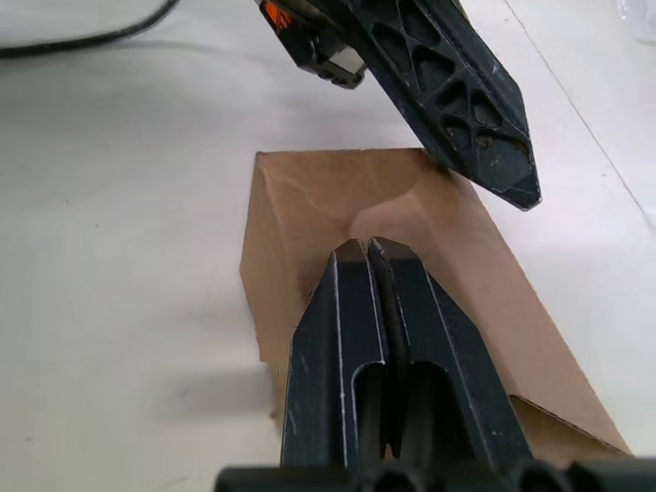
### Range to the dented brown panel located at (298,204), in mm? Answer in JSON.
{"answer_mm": 110}

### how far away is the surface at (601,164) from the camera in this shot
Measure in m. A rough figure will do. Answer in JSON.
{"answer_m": 0.26}

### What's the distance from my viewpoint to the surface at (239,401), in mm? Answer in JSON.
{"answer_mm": 137}

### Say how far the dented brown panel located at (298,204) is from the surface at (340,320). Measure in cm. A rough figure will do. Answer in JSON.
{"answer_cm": 5}

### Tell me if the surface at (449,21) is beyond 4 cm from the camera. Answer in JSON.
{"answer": true}

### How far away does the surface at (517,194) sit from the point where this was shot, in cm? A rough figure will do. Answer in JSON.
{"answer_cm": 11}

